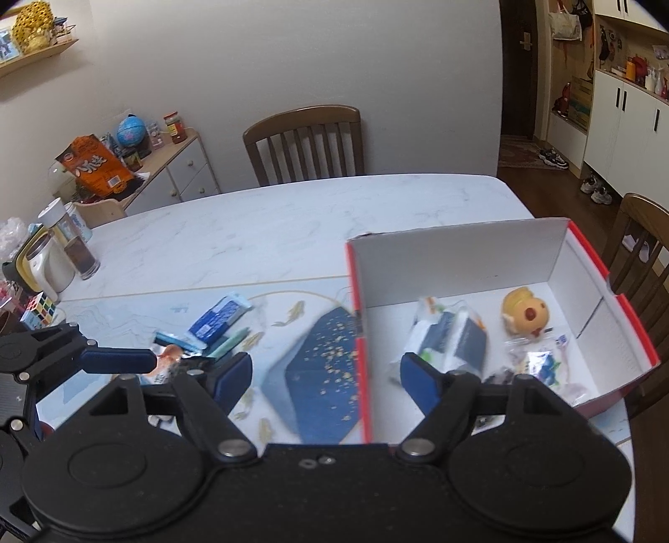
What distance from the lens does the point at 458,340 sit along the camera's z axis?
0.922 feet

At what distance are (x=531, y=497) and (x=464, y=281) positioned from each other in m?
0.351

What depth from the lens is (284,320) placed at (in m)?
0.400

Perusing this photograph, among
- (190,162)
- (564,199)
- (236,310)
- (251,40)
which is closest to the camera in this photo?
(236,310)

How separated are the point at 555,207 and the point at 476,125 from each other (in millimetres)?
1090

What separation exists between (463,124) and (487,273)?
3.343 feet

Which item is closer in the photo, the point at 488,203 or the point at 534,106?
the point at 488,203

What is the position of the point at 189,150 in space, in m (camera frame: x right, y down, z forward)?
(-0.560, -0.548, 1.092)

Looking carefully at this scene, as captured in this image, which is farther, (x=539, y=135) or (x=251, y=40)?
(x=539, y=135)

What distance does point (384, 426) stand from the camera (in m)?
0.281

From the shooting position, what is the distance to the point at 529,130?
2.280m

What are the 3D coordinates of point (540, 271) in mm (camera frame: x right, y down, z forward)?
(283, -19, 344)

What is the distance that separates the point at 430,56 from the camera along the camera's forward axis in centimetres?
87.1

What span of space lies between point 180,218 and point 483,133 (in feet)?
3.870

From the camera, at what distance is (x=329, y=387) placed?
1.065ft

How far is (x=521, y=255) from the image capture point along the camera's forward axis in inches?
12.88

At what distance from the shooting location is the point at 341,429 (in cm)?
29.0

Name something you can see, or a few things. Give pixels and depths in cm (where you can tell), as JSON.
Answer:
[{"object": "red box", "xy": [634, 333]}, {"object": "yellow toy", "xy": [524, 311], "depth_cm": 27.3}]
